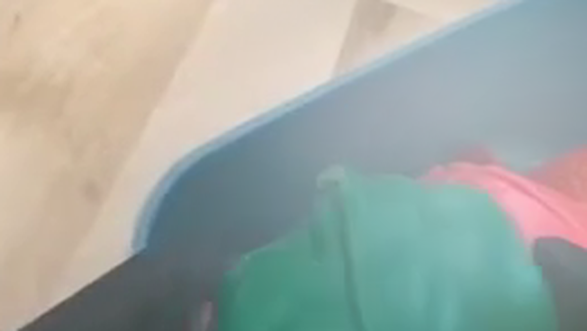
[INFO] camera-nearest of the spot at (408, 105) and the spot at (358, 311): spot at (358, 311)
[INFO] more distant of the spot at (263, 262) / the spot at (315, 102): spot at (315, 102)
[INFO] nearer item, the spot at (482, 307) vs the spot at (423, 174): spot at (482, 307)
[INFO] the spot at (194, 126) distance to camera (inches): 8.4
